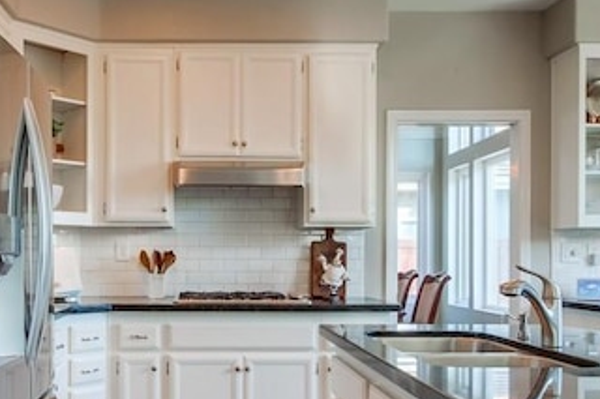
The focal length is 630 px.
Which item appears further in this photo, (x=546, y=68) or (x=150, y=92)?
(x=546, y=68)

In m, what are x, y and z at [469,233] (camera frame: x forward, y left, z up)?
(6.25, -1.53, -0.34)

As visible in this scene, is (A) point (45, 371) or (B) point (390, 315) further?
(B) point (390, 315)

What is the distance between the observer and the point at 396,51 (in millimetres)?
4209

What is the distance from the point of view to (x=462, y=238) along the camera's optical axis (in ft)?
21.0

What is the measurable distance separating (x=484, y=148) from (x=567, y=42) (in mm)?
1777

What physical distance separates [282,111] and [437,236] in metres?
3.90

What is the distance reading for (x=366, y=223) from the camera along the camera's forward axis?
12.2ft

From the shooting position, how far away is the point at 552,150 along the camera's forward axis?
14.0 feet

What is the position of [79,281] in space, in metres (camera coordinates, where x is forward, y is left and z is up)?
(3.23, 1.18, -0.44)

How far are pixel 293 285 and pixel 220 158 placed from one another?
91cm

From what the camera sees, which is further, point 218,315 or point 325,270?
point 325,270

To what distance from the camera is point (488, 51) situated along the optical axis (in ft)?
14.1

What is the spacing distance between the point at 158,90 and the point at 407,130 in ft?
12.4

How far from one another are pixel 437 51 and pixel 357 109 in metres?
0.84

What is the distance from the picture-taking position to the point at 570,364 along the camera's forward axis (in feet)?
5.30

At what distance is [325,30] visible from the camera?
3756mm

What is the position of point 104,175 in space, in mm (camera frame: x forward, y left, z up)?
(3467, 1103, 142)

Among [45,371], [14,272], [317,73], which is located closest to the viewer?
[14,272]

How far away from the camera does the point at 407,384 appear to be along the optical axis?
131 centimetres

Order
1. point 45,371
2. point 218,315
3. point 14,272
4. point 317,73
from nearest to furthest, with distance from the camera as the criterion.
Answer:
point 14,272
point 45,371
point 218,315
point 317,73

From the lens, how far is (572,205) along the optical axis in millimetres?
4008

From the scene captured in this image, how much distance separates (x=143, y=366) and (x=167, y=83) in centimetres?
157
